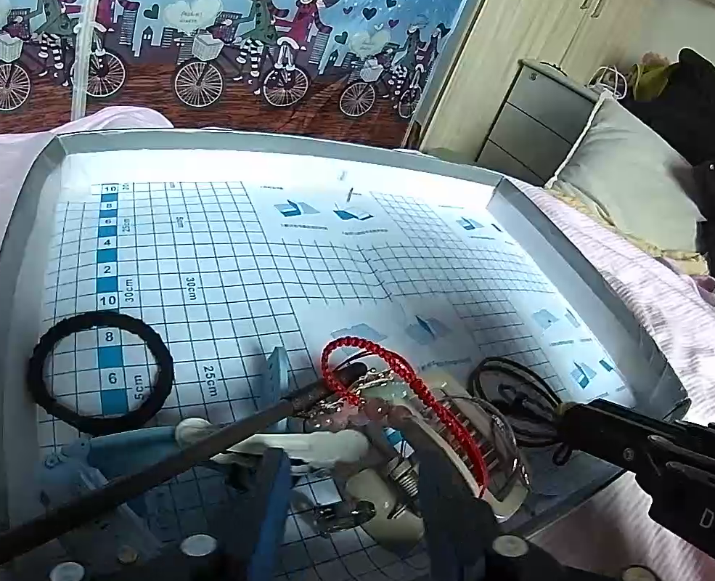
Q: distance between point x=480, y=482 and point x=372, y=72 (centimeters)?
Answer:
Close to 94.7 cm.
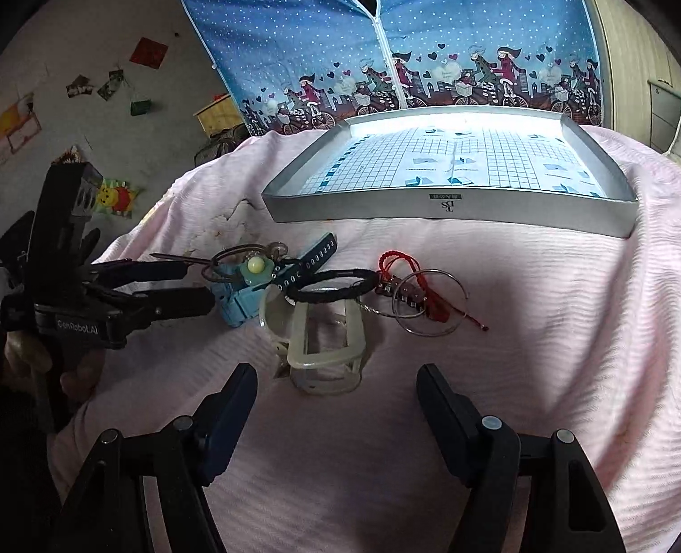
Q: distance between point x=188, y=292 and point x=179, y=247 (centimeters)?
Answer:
Close to 20.1 cm.
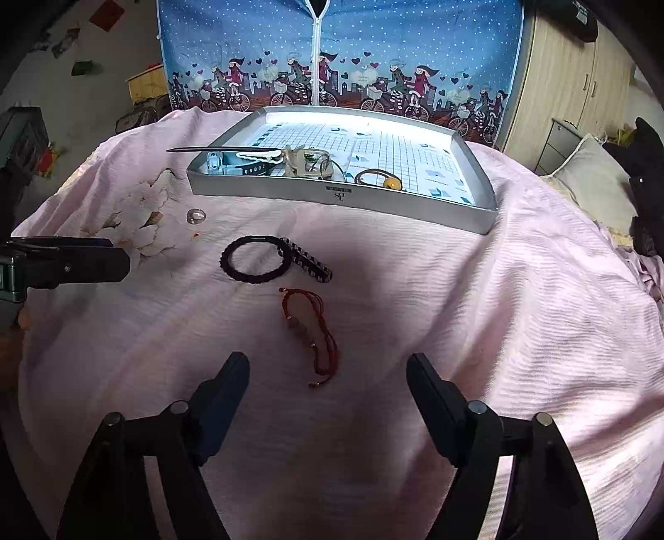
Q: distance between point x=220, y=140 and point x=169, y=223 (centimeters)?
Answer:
Close to 16.2 cm.
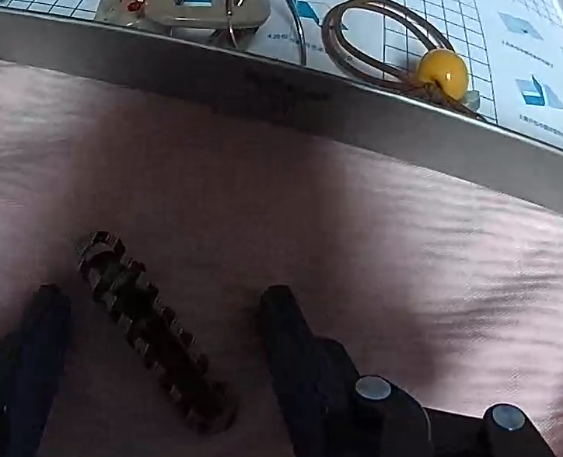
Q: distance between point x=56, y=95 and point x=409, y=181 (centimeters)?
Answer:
Close to 11.5 cm.
